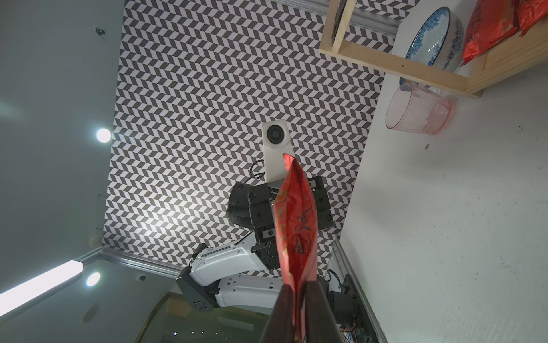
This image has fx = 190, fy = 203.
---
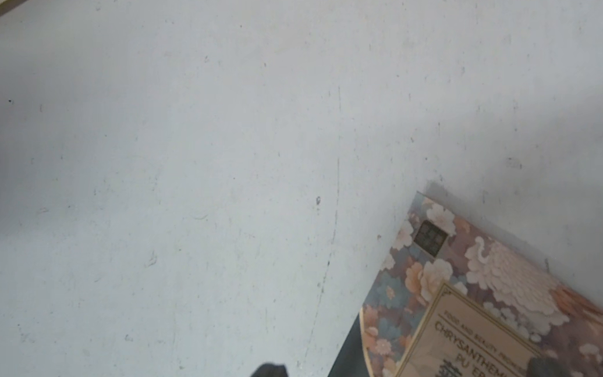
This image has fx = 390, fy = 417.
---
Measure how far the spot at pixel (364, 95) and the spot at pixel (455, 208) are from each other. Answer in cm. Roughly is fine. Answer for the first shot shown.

Approximately 51 centimetres.

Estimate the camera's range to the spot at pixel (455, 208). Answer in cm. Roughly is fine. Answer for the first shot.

It's 24 centimetres away.

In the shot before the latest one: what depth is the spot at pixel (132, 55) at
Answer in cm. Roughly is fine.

66 centimetres.

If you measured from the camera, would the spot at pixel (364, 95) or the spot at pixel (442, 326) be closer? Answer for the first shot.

The spot at pixel (442, 326), I think.

